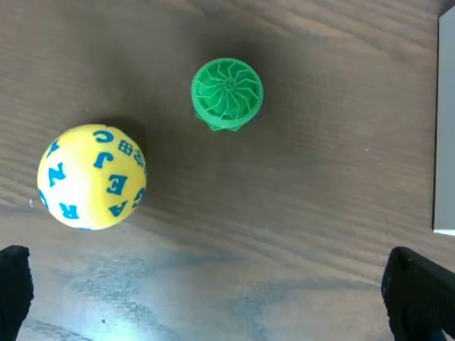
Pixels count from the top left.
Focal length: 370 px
Question: Would moving the gripper leftward in the image take it from the yellow letter ball seen at [92, 176] toward the green ribbed ball seen at [227, 92]?
Answer: No.

Question: If you rotated the image a full 360 degrees, which side of the green ribbed ball seen at [227, 92] would the yellow letter ball seen at [92, 176] be on, right or left?
Answer: Left.

